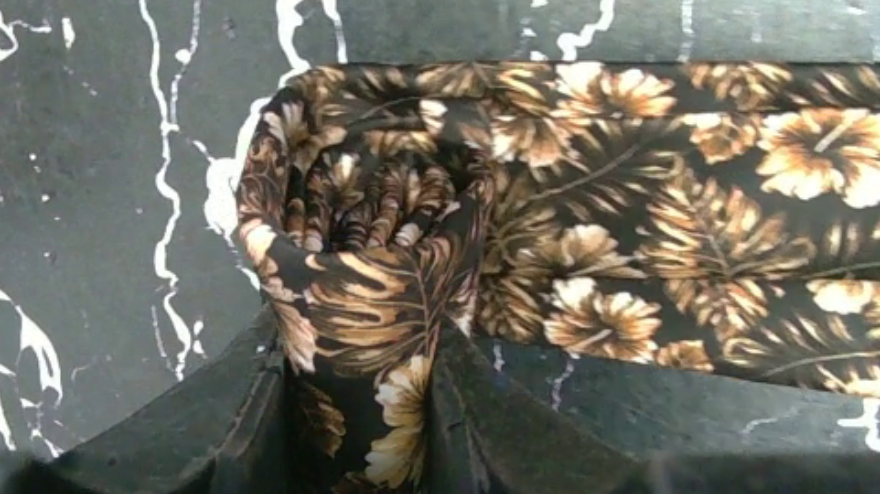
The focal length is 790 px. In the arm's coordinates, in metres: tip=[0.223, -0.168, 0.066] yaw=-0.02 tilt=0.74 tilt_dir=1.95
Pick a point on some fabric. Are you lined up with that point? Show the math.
Fabric: at (866, 229)
Spot straight below the gripper: (427, 255)
Gap right in the image: about 0.092 m
Gap up in the image: about 0.016 m
Image right, in the arm's axes = (cos(yaw), sin(yaw)) = (cos(-0.02), sin(-0.02)) = (1.000, -0.020)
Image up, in the arm's axes = (-sin(yaw), cos(yaw)) = (0.020, 1.000)
Move = gap right * image right + gap up * image up = 0.092 * (1.000, -0.020) + 0.016 * (0.020, 1.000) = (0.092, 0.014) m
New position = tip + move = (0.223, -0.168) + (0.092, 0.014) = (0.315, -0.154) m
Length of the move = sqrt(0.092^2 + 0.014^2) = 0.093 m
Lined up (within 0.02 m)? 0.093 >= 0.02, so no
